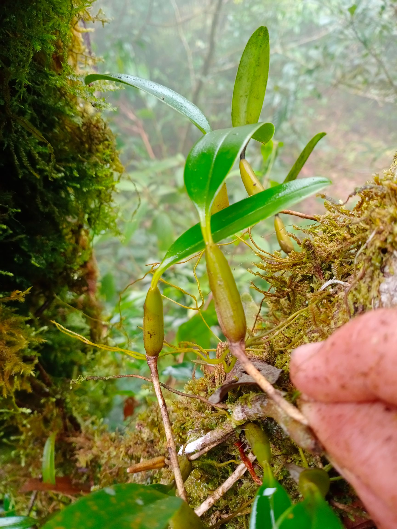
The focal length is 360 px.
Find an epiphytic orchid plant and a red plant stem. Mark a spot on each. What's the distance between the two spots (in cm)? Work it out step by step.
Epiphytic orchid plant: at (222, 219), depth ≈ 8.8 cm
Red plant stem: at (248, 463), depth ≈ 8.9 cm
Difference across the image ≈ 6.1 cm
Depth difference = 8.9 − 8.8 = 0.1 cm
Distance = √(difference across the image² + depth difference²) = √(6.1² + 0.1²) = 6.1 cm
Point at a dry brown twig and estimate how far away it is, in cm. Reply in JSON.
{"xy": [167, 427], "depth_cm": 9.2}
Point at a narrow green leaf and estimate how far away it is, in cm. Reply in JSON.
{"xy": [242, 217], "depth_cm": 8.6}
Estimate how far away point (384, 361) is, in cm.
5.5
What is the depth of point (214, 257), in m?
0.078
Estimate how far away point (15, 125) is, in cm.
10.8
